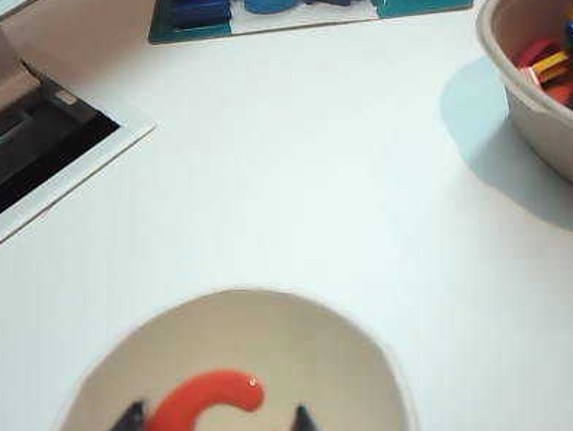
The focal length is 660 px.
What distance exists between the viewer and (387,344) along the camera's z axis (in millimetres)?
232

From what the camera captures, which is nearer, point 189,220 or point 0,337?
point 0,337

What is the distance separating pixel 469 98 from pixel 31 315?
0.21 m

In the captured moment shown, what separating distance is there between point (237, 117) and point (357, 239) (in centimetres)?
9.3

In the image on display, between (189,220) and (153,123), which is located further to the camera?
(153,123)

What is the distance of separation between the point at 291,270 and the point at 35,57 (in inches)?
8.29

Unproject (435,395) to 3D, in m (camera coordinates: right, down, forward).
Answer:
(0.048, 0.058, 0.220)

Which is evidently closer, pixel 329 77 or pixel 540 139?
pixel 540 139

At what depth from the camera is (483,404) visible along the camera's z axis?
21.6cm

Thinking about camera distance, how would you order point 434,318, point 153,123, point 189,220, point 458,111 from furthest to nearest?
1. point 153,123
2. point 458,111
3. point 189,220
4. point 434,318

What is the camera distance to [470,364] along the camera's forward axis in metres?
0.22

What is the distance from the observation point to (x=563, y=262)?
0.24m

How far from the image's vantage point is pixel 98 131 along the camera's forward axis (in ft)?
1.05

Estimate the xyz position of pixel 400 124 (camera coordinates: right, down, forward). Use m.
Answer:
(0.052, -0.041, 0.297)

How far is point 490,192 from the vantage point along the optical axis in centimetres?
26.7

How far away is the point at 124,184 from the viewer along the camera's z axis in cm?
29.6

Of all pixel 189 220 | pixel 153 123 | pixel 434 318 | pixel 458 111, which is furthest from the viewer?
pixel 153 123

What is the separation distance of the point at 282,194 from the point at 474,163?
0.08 m

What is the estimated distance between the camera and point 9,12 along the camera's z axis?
0.40 m

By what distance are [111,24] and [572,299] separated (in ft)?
0.93

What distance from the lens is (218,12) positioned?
1.191 feet

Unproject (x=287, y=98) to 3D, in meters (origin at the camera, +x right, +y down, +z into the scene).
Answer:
(0.000, -0.057, 0.318)

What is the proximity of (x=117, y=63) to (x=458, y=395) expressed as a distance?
9.61 inches
